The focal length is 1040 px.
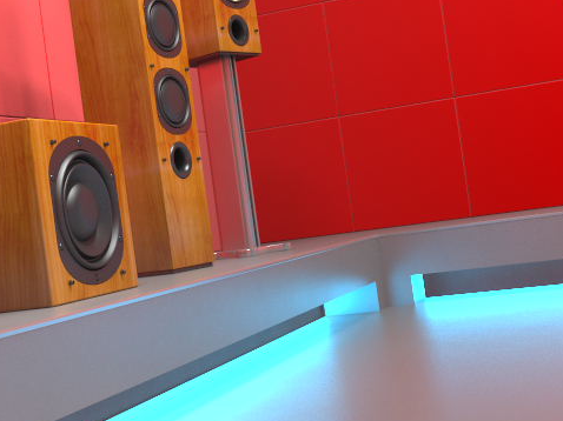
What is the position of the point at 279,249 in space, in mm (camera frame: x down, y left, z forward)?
(125, 6, 3334)

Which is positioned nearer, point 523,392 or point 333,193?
point 523,392

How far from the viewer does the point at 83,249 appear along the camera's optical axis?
6.81 feet

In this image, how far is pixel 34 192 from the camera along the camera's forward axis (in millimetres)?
1953

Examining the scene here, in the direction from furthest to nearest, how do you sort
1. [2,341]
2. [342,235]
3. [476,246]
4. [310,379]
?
[342,235], [476,246], [310,379], [2,341]

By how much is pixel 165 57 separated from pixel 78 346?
128 centimetres

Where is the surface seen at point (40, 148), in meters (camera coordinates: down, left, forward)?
(-0.12, 0.46, 1.98)

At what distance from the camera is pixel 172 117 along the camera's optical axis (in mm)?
2783

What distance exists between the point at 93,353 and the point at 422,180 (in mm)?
2825

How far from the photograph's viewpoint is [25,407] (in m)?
1.52

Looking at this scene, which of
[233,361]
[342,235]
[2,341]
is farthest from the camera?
[342,235]

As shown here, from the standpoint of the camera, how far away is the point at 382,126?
14.5 ft

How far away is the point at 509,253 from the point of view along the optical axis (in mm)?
3485

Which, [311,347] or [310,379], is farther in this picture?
[311,347]

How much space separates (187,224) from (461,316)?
86 centimetres

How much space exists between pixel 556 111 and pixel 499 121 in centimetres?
22

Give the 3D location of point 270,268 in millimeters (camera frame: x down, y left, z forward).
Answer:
(143, 28, 2576)

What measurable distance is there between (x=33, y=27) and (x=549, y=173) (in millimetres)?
2146

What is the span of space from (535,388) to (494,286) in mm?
1863

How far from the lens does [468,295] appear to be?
3649 millimetres

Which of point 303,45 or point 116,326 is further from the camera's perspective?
point 303,45

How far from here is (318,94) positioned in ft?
14.8

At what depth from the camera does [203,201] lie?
9.41ft
